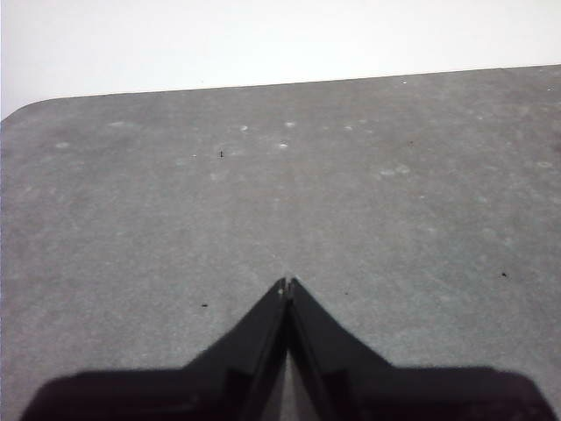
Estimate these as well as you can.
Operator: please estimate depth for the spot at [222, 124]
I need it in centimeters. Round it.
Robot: It's 57 centimeters away.
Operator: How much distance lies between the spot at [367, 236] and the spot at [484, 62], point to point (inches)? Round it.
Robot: Looks like 23 inches.
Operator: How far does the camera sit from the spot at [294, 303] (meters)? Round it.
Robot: The spot at [294, 303] sits about 0.11 meters away.
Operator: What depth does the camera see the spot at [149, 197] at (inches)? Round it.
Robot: Somewhere near 16 inches.
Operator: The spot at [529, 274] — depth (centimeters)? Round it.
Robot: I'd estimate 30 centimeters.
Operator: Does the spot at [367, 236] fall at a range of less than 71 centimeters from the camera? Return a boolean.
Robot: true
